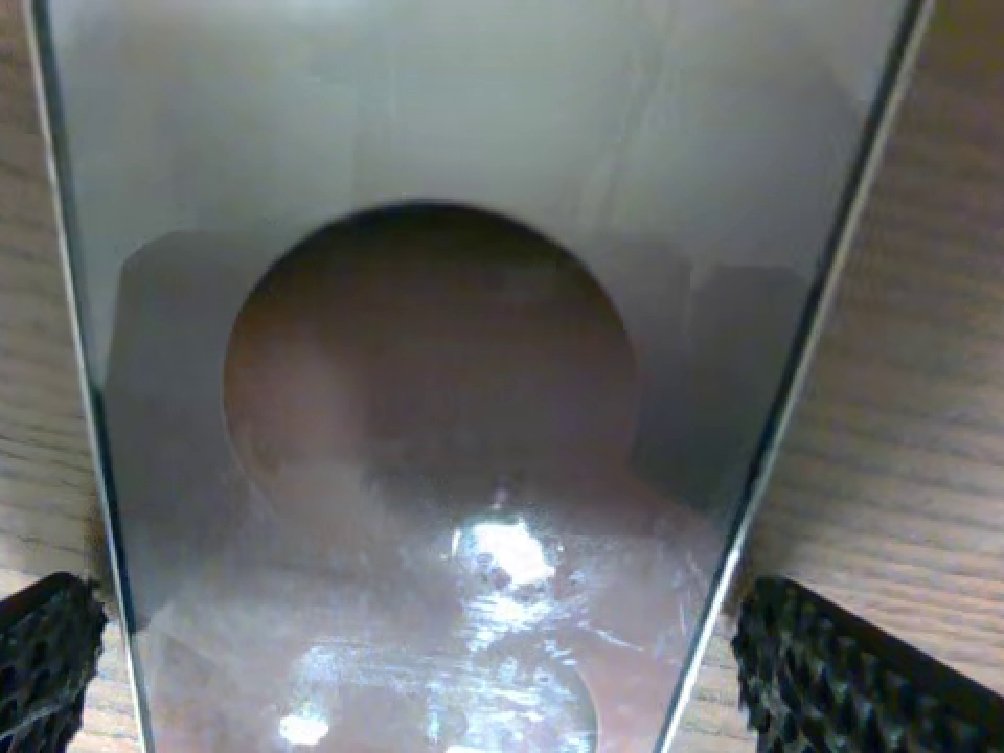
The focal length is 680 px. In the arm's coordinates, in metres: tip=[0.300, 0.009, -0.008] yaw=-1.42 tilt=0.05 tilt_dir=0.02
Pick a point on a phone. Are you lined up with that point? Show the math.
Phone: pixel (457, 222)
Going straight down, the gripper lands at: (416, 617)
Error right in the picture ≈ 0.003 m
Error up in the picture ≈ 0.056 m
Picture right, in the arm's axes = (cos(yaw), sin(yaw)) = (cos(-1.42), sin(-1.42)) = (0.150, -0.989)
Picture up, in the arm's axes = (-sin(yaw), cos(yaw)) = (0.989, 0.150)
Move = error right * picture right + error up * picture up = 0.003 * (0.150, -0.989) + 0.056 * (0.989, 0.150) = (0.056, 0.005) m
Goal = tip + move = (0.300, 0.009) + (0.056, 0.005) = (0.356, 0.014) m
Distance to move = sqrt(0.056^2 + 0.005^2) = 0.056 m
Lined up (within 0.02 m)? 0.056 >= 0.02, so no
